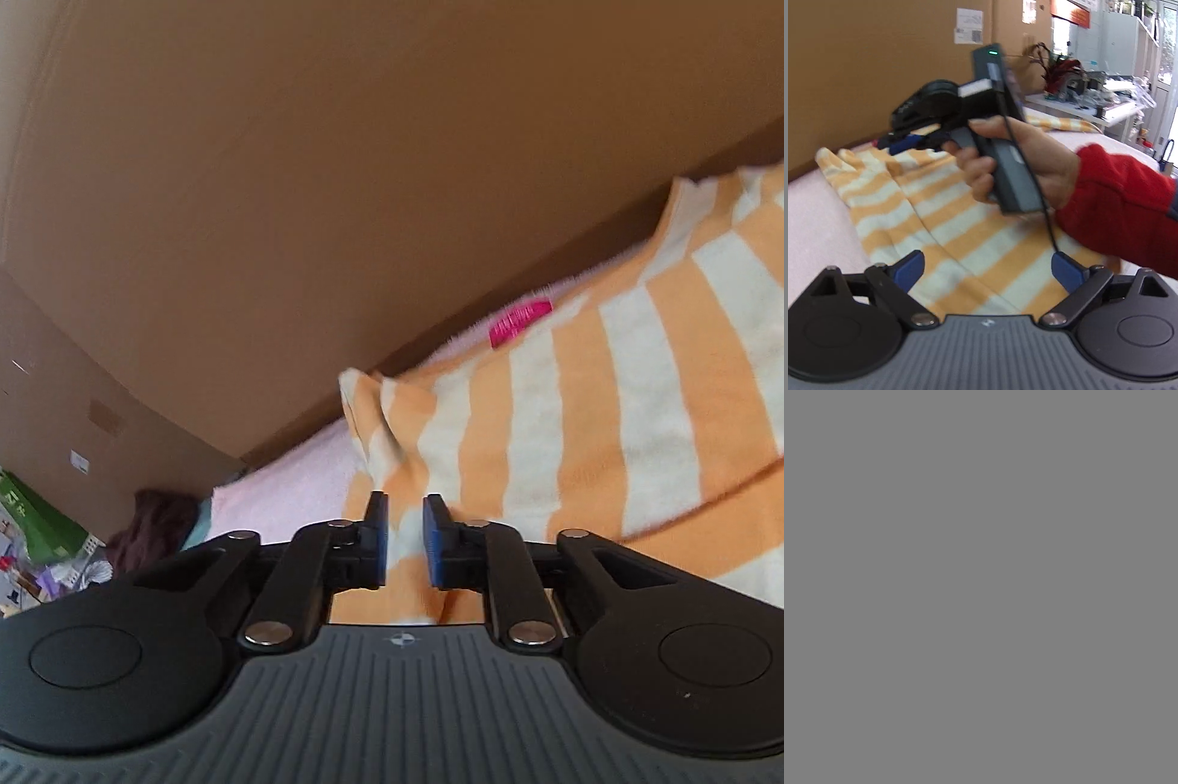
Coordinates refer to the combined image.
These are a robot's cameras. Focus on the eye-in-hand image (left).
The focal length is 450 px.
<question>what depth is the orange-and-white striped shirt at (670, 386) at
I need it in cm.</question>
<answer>14.0 cm</answer>
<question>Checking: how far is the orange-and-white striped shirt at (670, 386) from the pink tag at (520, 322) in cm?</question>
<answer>11.7 cm</answer>
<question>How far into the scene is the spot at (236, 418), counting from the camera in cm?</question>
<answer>44.1 cm</answer>
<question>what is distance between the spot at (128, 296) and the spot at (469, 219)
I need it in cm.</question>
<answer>30.0 cm</answer>
